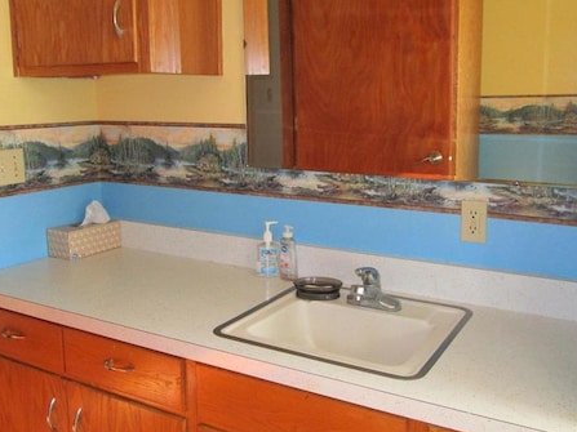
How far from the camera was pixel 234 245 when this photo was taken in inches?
82.7

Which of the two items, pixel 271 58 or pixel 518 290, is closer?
pixel 518 290

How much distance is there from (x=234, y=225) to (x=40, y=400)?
0.79 meters

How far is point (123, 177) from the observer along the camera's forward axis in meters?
2.38

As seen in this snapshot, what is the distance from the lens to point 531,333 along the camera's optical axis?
150 cm

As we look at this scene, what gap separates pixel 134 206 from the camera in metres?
2.37

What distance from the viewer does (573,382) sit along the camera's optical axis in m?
1.26

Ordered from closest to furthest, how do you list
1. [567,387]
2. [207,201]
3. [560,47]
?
[567,387] < [560,47] < [207,201]

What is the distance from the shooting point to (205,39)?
198cm

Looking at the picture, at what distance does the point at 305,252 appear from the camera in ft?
6.45

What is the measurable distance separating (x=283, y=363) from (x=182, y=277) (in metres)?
0.71

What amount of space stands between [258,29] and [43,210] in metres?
1.01

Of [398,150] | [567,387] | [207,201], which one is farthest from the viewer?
[207,201]

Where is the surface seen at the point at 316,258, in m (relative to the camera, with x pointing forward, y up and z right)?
(1.95, -0.13, 0.09)

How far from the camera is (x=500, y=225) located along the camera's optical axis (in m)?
1.65

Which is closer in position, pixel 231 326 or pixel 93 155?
pixel 231 326

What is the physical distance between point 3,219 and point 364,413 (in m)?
1.44

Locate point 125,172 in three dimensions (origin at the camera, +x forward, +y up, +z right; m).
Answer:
(2.37, 0.17, -0.62)

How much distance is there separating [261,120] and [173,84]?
15.3 inches

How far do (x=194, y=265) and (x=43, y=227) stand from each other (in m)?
0.58

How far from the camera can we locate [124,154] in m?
2.37

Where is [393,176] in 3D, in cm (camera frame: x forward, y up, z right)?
(179, 12, 31)

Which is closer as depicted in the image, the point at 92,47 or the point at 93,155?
the point at 92,47
